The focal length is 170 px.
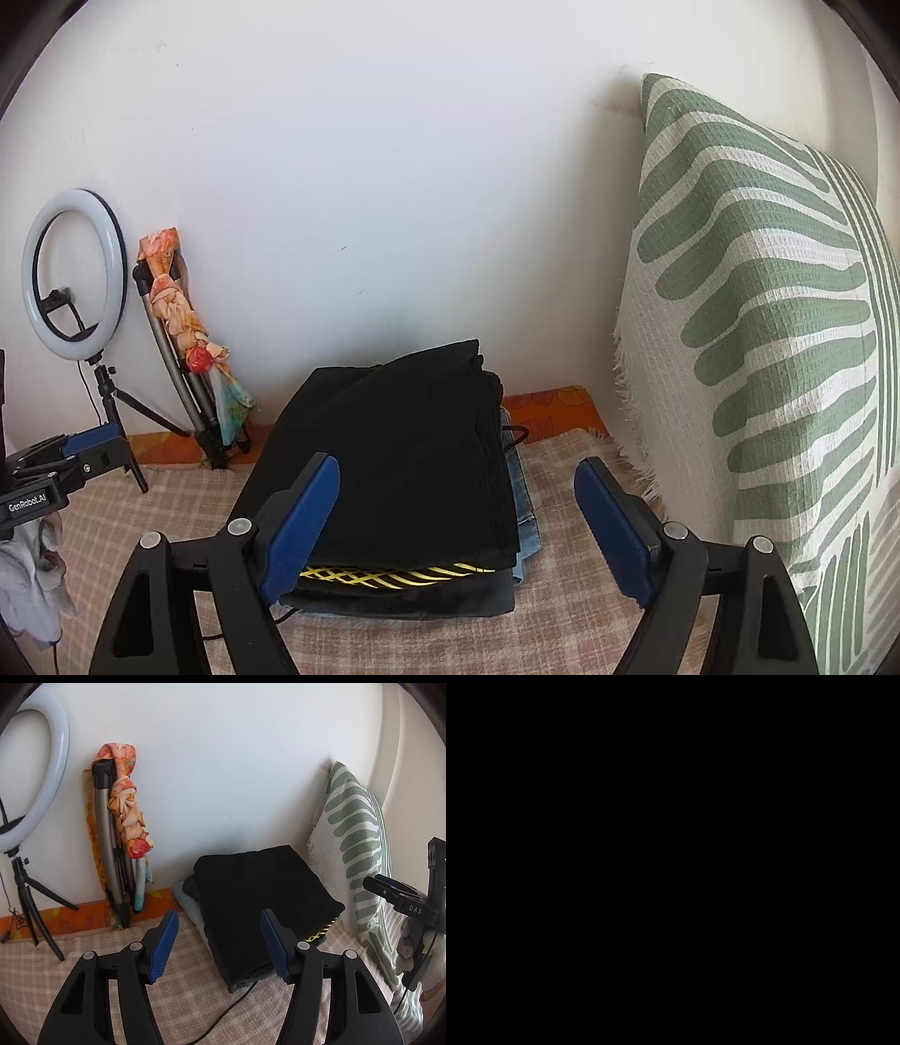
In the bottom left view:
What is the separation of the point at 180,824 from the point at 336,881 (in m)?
0.462

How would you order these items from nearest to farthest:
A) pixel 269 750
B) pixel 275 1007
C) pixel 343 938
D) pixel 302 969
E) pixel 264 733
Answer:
pixel 302 969 < pixel 275 1007 < pixel 264 733 < pixel 269 750 < pixel 343 938

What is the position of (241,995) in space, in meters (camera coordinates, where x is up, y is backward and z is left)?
(-0.226, -0.238, -0.037)

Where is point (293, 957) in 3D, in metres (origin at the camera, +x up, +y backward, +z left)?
(-0.043, -0.068, -0.035)

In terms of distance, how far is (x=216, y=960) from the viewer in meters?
0.246

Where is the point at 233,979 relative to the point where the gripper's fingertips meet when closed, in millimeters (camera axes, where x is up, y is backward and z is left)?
(-114, -61, -19)

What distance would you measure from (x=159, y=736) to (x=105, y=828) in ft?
0.538

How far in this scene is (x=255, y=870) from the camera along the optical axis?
342 millimetres

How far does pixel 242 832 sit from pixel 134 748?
0.306m

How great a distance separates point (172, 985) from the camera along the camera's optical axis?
234 millimetres

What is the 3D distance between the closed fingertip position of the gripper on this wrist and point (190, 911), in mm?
218

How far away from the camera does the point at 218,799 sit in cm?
32.8

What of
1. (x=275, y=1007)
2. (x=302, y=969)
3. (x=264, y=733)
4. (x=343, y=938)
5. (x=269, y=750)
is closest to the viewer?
(x=302, y=969)

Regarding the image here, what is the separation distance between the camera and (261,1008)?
0.719 ft

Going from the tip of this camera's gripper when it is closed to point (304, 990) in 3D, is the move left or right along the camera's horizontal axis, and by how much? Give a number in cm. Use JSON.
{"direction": "right", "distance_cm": 3.2}

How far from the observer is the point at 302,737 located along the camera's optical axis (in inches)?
11.77

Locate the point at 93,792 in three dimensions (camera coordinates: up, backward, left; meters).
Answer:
(0.115, -0.193, 0.196)

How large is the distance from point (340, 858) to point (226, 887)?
37.2 centimetres

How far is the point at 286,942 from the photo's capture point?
79mm

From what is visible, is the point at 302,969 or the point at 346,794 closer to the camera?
the point at 302,969

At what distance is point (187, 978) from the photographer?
251 mm

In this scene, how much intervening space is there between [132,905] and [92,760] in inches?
10.78

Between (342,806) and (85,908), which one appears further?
(342,806)

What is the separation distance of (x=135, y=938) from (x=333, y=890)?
1.768ft

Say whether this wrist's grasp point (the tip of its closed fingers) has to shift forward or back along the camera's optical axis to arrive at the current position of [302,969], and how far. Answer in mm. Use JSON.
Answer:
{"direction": "back", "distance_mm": 72}

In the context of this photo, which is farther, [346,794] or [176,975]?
[346,794]

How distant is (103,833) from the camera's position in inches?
7.76
